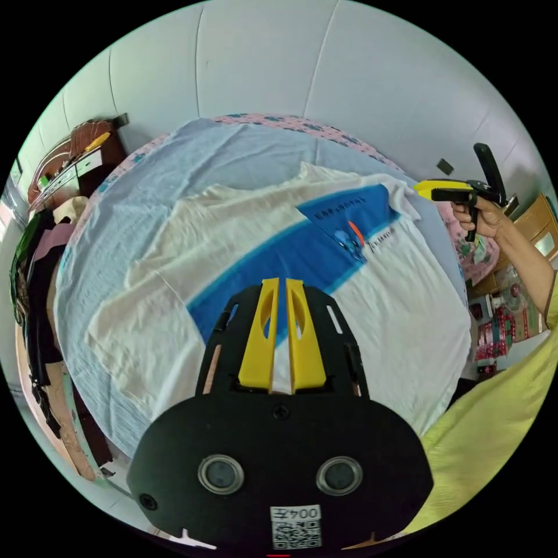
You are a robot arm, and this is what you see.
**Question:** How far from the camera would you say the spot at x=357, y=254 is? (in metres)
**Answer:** 0.328 metres

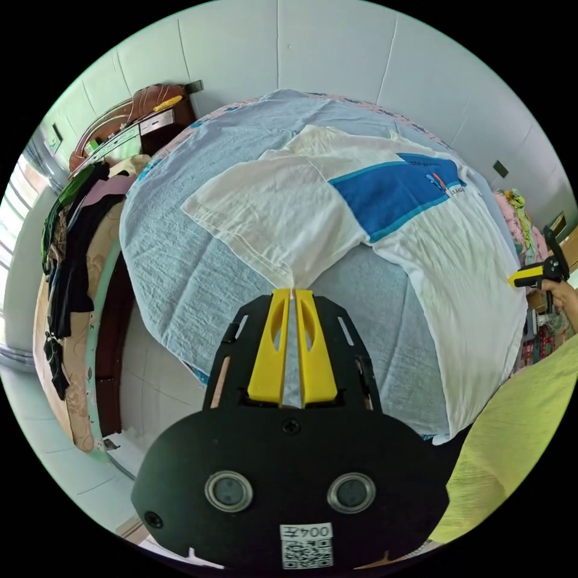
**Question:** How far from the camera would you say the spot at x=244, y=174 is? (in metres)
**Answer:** 0.248 metres

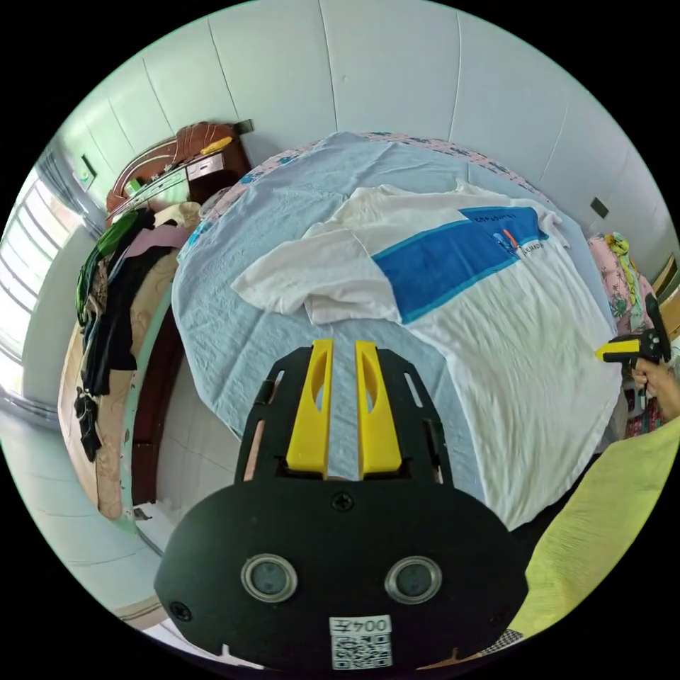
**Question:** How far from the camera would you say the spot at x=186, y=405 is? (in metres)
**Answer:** 1.173 metres

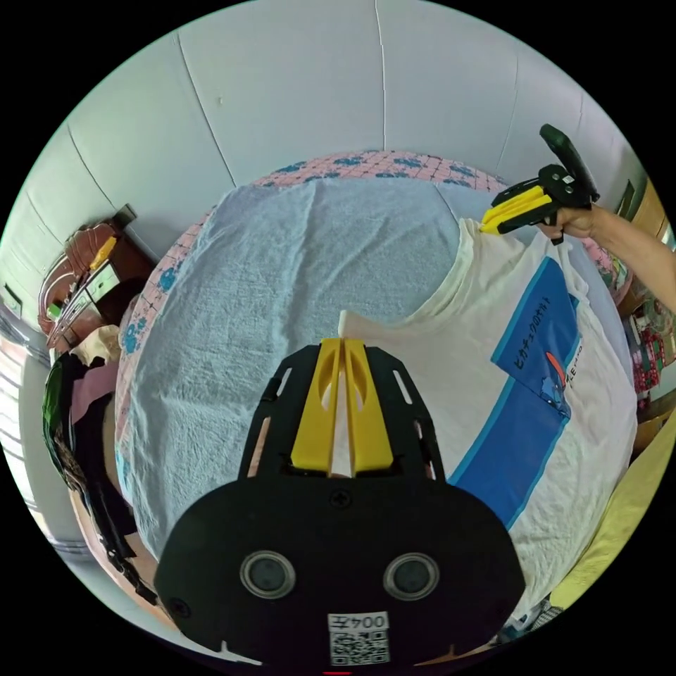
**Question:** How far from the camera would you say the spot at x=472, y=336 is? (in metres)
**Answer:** 0.247 metres

